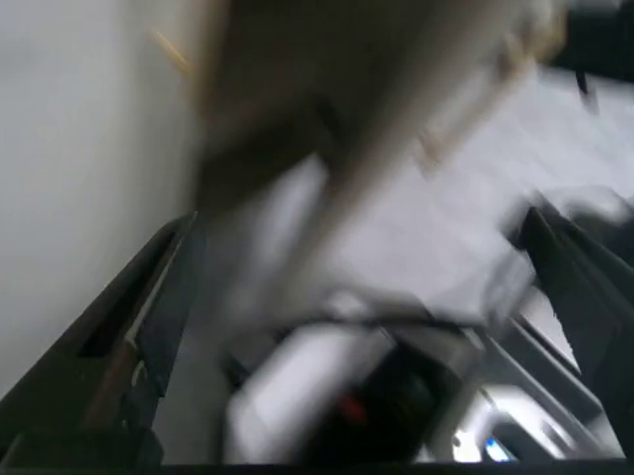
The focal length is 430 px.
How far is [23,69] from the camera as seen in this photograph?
219 mm

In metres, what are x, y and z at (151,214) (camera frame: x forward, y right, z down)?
(0.443, -0.167, -0.023)

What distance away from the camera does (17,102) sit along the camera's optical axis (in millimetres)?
230

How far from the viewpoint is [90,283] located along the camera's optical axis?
0.457 m

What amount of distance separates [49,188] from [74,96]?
7.4 centimetres

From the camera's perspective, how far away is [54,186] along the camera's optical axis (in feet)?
0.983

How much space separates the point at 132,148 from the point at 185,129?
55 millimetres

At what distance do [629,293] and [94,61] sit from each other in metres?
0.275

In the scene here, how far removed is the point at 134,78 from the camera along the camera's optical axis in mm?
284

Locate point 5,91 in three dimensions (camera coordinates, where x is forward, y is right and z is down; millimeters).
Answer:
(220, -154, -73)

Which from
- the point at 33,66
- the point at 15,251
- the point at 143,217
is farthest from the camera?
the point at 143,217

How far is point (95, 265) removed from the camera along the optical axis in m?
0.438

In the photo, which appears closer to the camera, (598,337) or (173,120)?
(598,337)

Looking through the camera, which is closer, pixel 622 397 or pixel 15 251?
pixel 622 397

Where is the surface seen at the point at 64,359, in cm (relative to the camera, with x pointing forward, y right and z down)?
(8.3, -4.8, 2.3)

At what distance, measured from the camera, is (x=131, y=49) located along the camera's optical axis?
0.871 ft

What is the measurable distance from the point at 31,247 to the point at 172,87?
15.9 cm

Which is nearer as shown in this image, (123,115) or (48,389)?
(48,389)

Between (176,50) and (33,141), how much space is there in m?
0.102

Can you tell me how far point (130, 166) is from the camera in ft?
1.157

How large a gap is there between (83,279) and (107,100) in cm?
23.0

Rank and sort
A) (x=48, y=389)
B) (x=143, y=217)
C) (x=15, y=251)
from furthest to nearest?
(x=143, y=217) > (x=15, y=251) > (x=48, y=389)

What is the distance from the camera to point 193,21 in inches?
10.49
